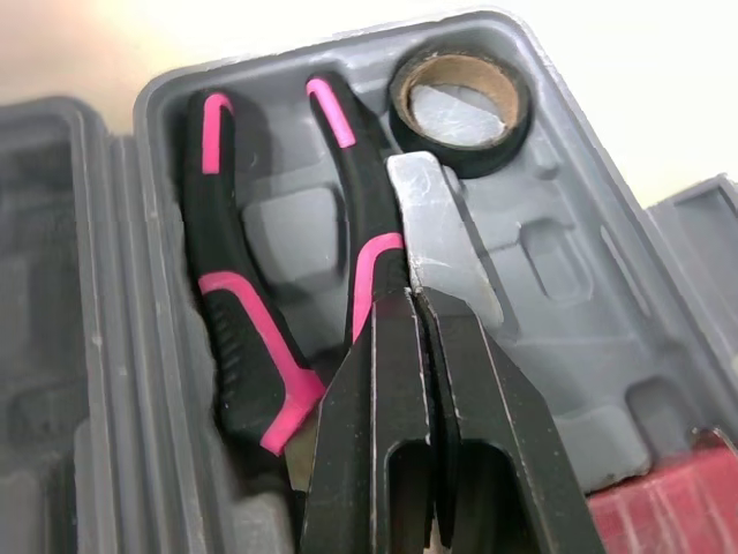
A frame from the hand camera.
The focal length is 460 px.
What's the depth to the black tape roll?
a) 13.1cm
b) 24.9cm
a
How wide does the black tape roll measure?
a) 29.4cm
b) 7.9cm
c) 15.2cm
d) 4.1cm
d
